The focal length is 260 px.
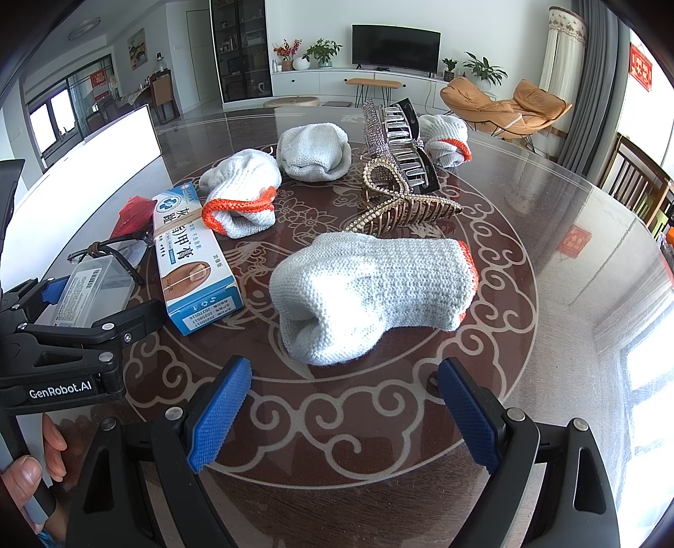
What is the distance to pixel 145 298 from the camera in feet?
0.440

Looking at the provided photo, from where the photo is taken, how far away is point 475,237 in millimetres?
165

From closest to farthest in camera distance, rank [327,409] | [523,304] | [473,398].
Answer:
[473,398] → [327,409] → [523,304]

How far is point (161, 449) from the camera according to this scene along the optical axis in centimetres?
4.5

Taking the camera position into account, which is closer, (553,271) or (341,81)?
(553,271)

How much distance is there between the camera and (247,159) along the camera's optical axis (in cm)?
16.1

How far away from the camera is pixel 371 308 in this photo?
94mm

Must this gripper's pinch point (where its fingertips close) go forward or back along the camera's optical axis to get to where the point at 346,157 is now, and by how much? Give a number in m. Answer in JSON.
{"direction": "forward", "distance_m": 0.063}

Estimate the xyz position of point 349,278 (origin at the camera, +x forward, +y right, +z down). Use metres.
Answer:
(0.091, 0.003, -0.003)

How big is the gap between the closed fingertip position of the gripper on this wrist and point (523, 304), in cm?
11.4

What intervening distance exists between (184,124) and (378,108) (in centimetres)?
52.7

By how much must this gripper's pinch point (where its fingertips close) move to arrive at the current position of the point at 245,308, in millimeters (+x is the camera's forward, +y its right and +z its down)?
(1, -52, -26)

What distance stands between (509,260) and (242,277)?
6.87 inches

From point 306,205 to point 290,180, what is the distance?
0.045 metres

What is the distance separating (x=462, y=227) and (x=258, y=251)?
143 mm

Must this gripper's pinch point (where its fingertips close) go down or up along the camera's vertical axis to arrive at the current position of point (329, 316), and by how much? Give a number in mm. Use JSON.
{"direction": "up", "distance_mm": 28}

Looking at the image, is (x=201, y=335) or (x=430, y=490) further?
(x=201, y=335)

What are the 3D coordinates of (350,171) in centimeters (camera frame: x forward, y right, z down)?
(21.5, 0.8, -10.4)

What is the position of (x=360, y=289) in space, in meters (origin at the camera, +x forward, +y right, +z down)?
(0.092, 0.007, 0.001)

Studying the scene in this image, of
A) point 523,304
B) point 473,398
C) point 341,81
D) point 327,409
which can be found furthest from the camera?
point 341,81

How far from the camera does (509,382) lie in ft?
0.337

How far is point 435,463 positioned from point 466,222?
161 mm

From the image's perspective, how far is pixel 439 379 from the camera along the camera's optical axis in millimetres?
102

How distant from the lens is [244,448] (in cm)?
8.8

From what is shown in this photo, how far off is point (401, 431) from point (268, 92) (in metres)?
3.161

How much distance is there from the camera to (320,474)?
0.273 ft

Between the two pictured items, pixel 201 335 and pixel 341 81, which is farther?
pixel 341 81
